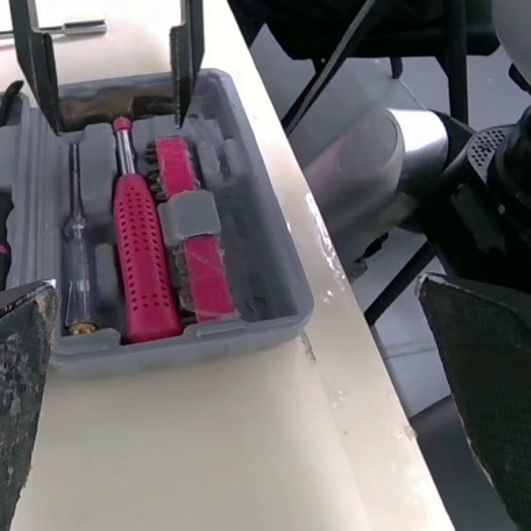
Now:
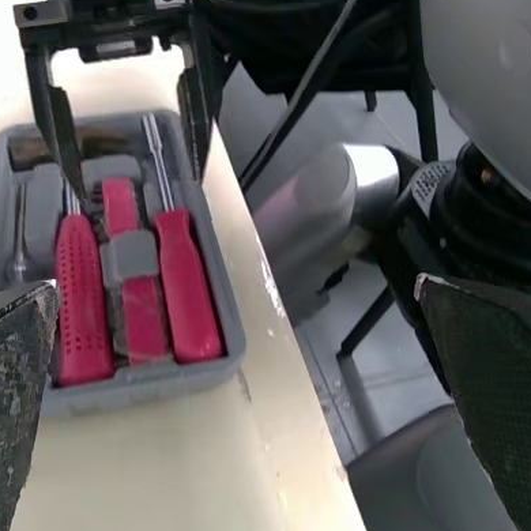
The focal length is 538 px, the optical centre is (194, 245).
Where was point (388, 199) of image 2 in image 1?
[436, 165]
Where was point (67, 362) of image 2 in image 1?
[134, 319]
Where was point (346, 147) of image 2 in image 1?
[392, 112]
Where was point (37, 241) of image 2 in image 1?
[94, 201]
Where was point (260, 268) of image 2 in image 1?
[318, 231]
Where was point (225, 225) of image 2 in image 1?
[282, 188]
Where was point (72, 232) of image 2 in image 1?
[129, 191]
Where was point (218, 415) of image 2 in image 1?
[284, 374]
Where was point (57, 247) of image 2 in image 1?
[115, 206]
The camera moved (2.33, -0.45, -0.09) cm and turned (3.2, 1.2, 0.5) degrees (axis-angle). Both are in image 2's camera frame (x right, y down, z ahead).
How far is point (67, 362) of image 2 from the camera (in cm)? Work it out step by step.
Match in image 1: (134, 319)
Lens distortion: small
Corrected for the turn = (134, 319) rotated by (-3.2, -1.2, -0.5) degrees = (123, 351)
Disparity in x = 123 − 67 = 56 px
Pixels from centre = 123 − 194 = -71 px
Depth = (focal length × move right − pixels from centre × move ahead) / disparity = (538 × 2.33 − (-71) × (-0.09)) / 56 = (1253.54 − 6.39) / 56 = 1247.15 / 56 = 22.3 cm
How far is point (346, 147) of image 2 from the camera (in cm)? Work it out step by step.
Match in image 1: (392, 112)
Lens distortion: small
Corrected for the turn = (392, 112) rotated by (-3.2, -1.2, -0.5) degrees = (376, 143)
Disparity in x = 376 − 346 = 30 px
Pixels from centre = 376 − 194 = 182 px
Depth = (focal length × move right − pixels from centre × move ahead) / disparity = (538 × 2.33 − 182 × (-0.09)) / 30 = (1253.54 − (-16.38)) / 30 = 1269.92 / 30 = 42.3 cm
